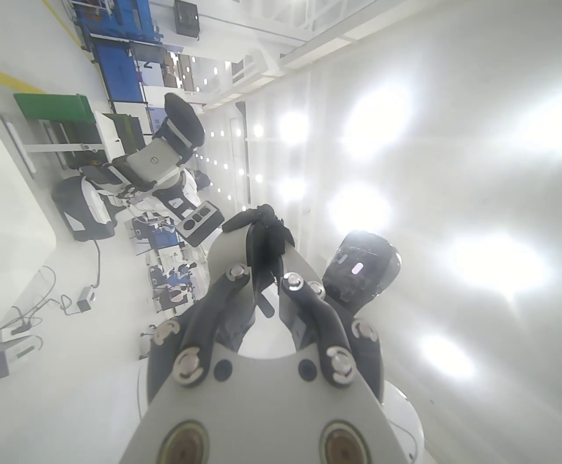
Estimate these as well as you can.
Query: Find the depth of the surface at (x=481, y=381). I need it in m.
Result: 4.98
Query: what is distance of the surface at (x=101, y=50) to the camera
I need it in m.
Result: 5.16
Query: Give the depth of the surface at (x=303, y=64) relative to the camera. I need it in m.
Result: 7.04
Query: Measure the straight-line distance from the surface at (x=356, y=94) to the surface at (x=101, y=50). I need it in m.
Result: 7.17
